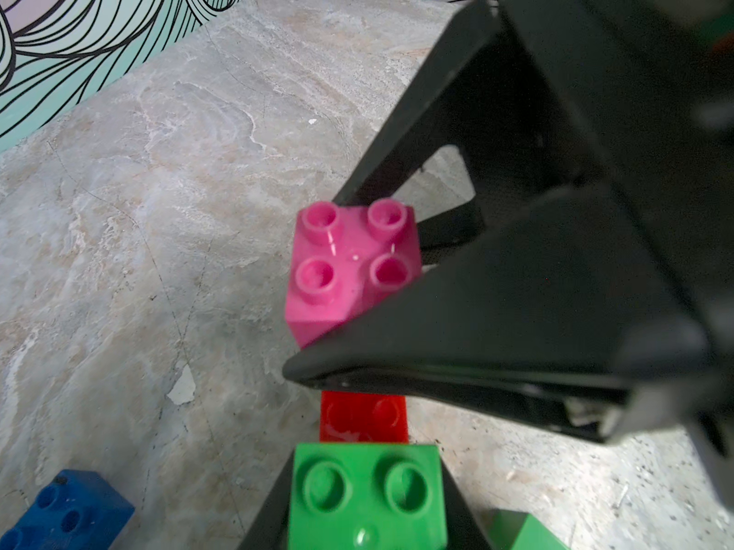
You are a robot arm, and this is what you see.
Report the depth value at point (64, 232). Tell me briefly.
238 millimeters.
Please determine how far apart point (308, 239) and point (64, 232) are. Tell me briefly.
About 277 millimeters apart.
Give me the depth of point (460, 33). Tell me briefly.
The camera is 64 millimeters from point (460, 33).
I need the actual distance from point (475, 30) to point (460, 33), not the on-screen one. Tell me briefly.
About 3 millimeters apart.
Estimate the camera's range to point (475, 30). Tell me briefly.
Close to 62 millimeters.
